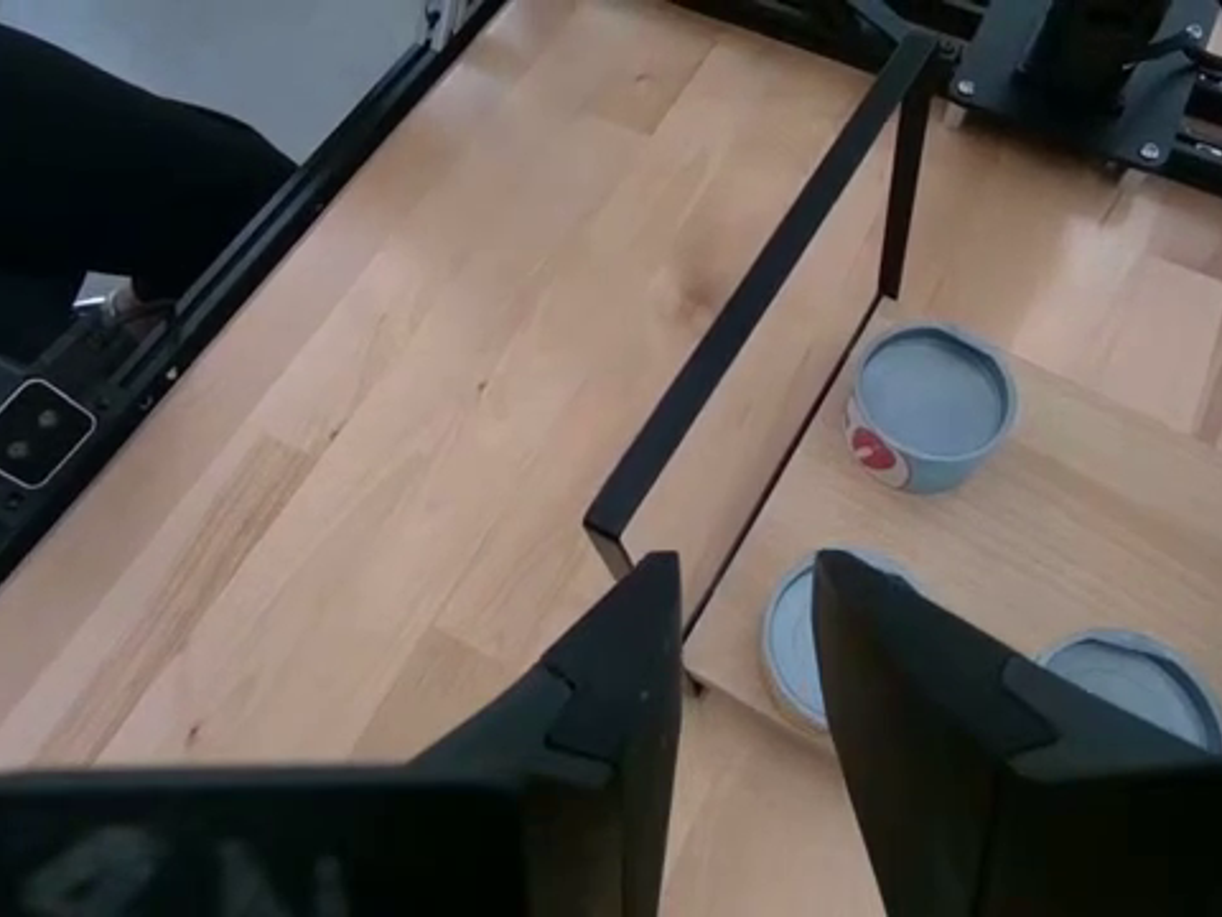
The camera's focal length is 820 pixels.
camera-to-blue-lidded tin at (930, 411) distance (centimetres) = 33.1
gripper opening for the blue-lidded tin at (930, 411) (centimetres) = 6.1
